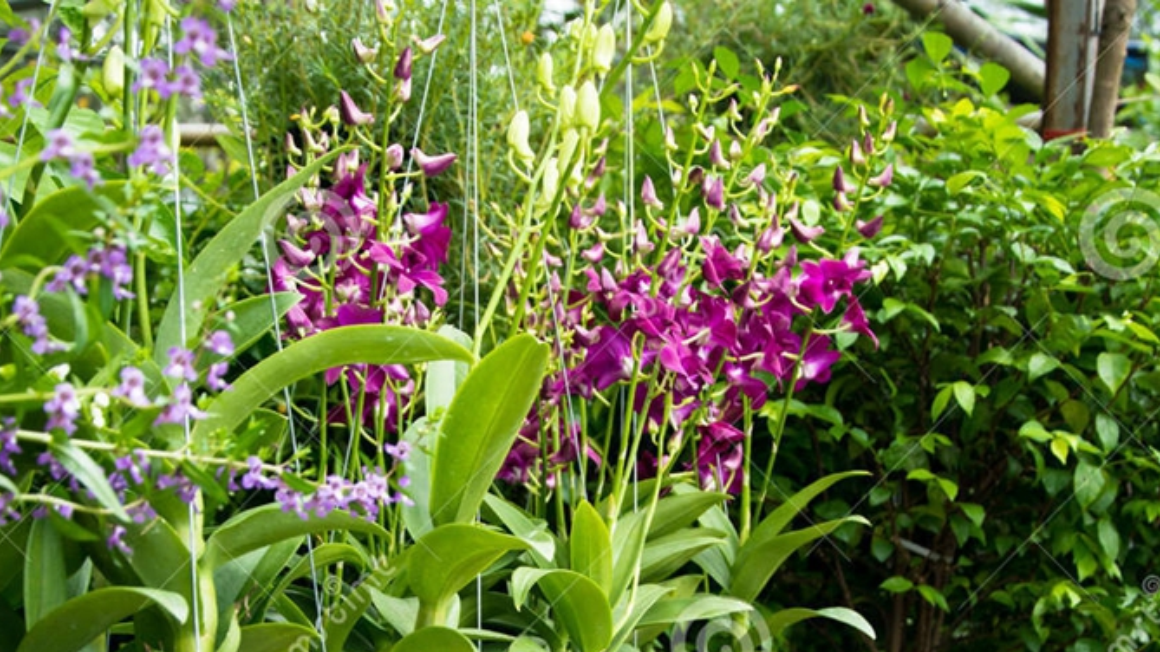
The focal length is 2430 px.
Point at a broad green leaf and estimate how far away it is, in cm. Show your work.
Position in the image: (319, 361)
Edge pixels: (196, 425), (465, 347)
Apparent span = √((465 - 196)² + (425 - 347)²) = 280 px
Actual span ≈ 13.7 cm
Depth = focal length · actual span / apparent span = 2430 · 13.7 / 280 = 118.9 cm
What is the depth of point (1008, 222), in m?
1.802
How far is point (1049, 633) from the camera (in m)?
1.897
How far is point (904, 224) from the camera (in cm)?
186.0
